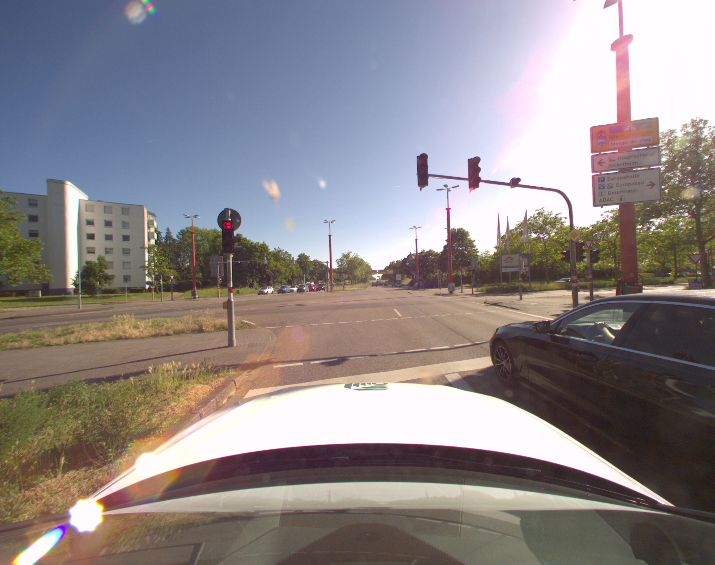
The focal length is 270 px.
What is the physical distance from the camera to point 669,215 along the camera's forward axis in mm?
22243

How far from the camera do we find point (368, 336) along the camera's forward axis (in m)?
7.95

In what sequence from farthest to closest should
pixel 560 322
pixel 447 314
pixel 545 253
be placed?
1. pixel 545 253
2. pixel 447 314
3. pixel 560 322

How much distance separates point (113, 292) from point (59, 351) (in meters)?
58.3

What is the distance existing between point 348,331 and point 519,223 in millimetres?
38603

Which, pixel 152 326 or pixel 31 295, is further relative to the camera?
pixel 31 295

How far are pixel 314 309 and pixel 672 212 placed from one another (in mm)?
30194

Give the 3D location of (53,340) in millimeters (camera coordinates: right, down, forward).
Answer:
(-9249, 1762, 8021)

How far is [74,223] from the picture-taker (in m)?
50.2

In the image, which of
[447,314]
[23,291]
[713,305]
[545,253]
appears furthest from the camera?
[23,291]

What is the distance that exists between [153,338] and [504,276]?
7177cm

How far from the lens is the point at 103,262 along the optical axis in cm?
4530

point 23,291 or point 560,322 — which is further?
point 23,291

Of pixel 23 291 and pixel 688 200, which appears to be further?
pixel 23 291

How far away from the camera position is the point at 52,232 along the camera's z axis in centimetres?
4726

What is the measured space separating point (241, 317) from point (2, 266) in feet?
137

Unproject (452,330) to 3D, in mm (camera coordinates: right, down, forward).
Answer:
(2819, 1547, 8377)

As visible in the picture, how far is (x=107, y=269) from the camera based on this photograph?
5391 cm

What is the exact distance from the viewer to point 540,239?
35.5m

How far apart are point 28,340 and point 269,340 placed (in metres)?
7.73

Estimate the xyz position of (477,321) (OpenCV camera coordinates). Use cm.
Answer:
(441, 154, 1022)

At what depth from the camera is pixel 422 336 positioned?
7774mm

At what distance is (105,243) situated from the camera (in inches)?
2119
